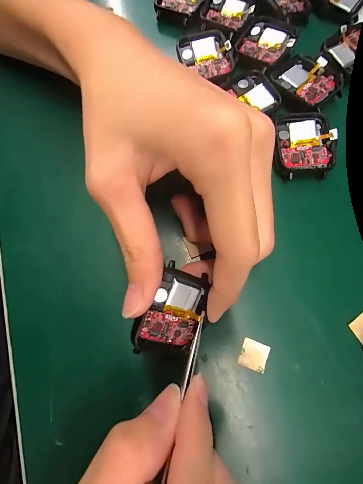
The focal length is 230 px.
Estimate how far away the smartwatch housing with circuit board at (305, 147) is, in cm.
15.3
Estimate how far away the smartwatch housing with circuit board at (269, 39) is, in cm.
17.0
